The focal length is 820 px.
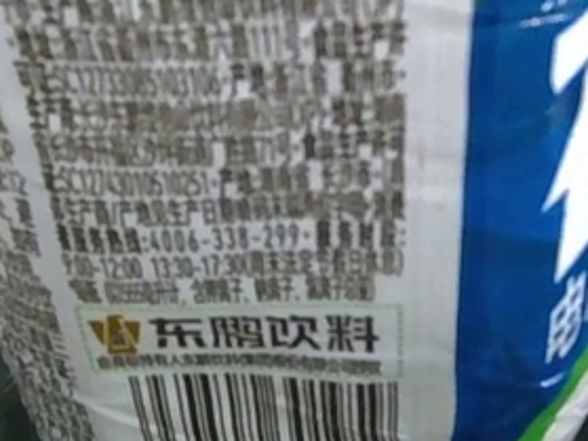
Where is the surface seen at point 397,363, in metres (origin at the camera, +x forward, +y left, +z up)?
(0.069, -0.009, -0.012)

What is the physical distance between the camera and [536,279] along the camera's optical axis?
65 mm

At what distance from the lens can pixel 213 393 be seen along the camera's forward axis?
0.238 ft

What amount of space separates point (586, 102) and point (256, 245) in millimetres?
27

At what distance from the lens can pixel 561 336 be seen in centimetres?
6.9

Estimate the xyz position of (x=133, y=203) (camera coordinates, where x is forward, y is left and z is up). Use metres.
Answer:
(0.062, 0.012, 0.001)

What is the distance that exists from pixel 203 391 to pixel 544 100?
1.49 inches

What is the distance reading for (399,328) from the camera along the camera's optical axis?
67 mm

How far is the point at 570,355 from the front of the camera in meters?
0.07

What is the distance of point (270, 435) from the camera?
75 mm

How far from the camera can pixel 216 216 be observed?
6.2 cm

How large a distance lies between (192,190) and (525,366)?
3.2 centimetres

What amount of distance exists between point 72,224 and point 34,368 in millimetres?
18

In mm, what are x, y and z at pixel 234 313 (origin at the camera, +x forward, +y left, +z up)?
(67, 5, -7)

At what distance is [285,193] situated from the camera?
2.39 inches

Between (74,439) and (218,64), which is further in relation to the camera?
(74,439)

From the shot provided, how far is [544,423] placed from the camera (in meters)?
0.07

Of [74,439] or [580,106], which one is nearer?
[580,106]
